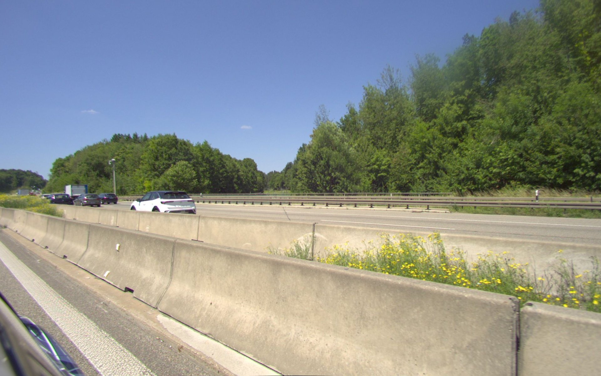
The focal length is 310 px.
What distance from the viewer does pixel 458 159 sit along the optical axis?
2754 centimetres

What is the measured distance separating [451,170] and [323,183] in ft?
40.0

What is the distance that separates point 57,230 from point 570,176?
26745 mm

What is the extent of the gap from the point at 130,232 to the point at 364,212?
14.3m

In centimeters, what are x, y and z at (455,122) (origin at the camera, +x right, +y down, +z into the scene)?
(1690, -658, 3309)

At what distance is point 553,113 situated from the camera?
23724mm

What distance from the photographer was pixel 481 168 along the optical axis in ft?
85.6

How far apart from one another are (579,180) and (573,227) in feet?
47.8

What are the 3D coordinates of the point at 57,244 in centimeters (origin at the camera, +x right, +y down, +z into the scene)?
(-571, 135, 748)

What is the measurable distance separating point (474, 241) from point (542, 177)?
19564mm

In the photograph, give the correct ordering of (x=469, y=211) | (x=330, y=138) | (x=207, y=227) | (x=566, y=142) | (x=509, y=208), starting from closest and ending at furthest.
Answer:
(x=207, y=227), (x=509, y=208), (x=469, y=211), (x=566, y=142), (x=330, y=138)

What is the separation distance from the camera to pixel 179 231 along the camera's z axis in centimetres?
795

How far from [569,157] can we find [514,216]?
29.9ft

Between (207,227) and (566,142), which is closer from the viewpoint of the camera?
(207,227)

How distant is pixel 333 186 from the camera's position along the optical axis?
32.5 m

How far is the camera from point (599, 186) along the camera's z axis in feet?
62.4

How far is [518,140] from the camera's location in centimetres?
2367

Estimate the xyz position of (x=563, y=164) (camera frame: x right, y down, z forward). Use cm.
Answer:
(1776, -143, 2069)

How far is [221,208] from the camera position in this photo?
12773 mm

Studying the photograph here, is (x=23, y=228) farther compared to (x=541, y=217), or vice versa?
(x=541, y=217)

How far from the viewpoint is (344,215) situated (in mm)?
17615

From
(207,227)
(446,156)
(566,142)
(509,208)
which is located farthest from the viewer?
(446,156)

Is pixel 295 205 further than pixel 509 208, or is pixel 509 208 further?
pixel 295 205
